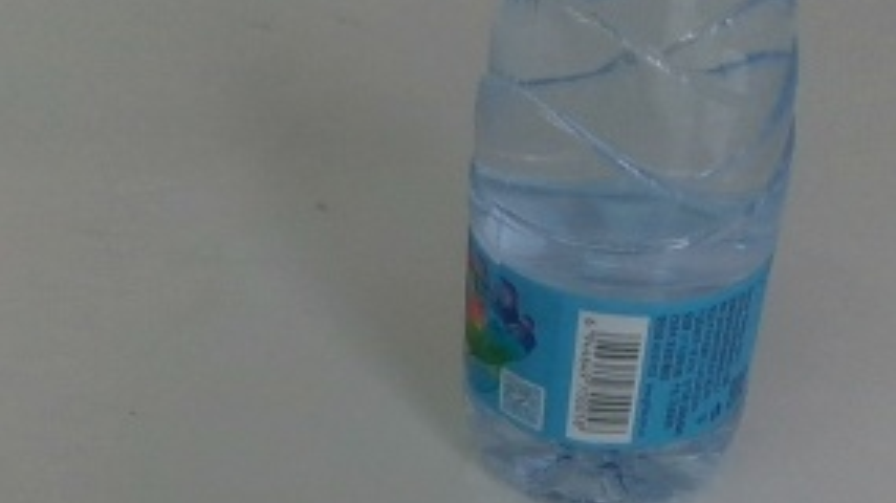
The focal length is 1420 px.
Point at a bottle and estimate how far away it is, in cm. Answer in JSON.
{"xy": [636, 86], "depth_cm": 25.1}
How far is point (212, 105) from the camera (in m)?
0.46
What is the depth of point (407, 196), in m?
0.42
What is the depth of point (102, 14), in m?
0.51
